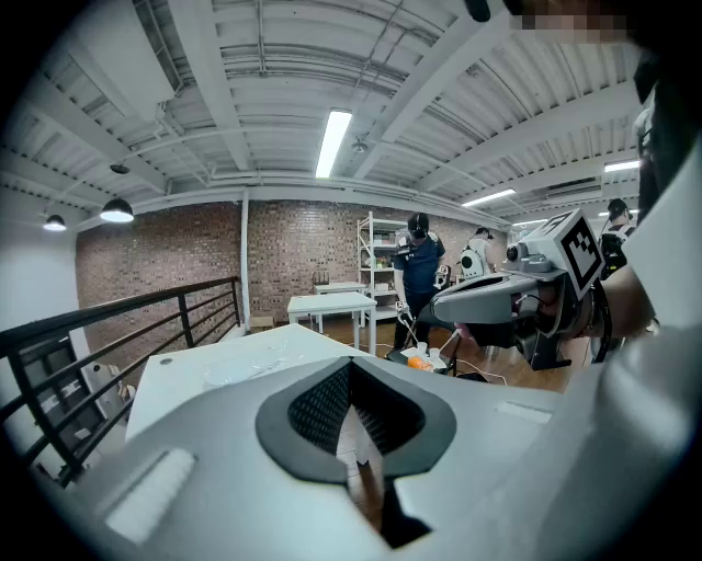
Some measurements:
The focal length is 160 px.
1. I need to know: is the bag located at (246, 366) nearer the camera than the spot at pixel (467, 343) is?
Yes.
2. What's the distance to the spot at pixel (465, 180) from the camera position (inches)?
111.9 inches.
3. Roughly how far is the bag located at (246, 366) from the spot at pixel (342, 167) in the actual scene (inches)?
~131.3 inches
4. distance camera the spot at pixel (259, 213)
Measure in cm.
That's 278.4 centimetres.
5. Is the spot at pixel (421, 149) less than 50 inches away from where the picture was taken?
No.
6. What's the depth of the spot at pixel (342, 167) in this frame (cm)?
Roughly 281.3 centimetres.
